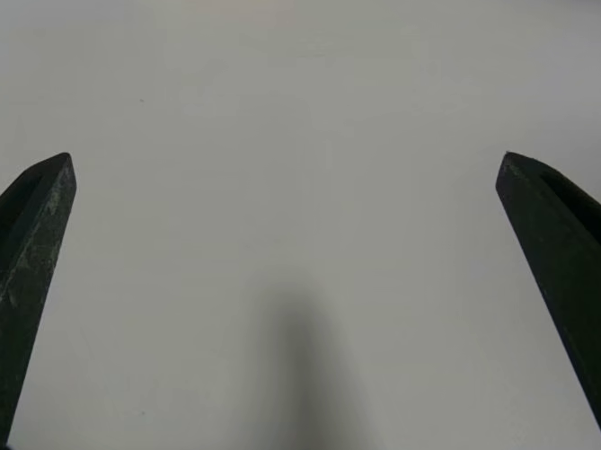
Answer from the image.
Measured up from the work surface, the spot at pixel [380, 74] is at 0.0 centimetres.
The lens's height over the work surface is 17.9 centimetres.
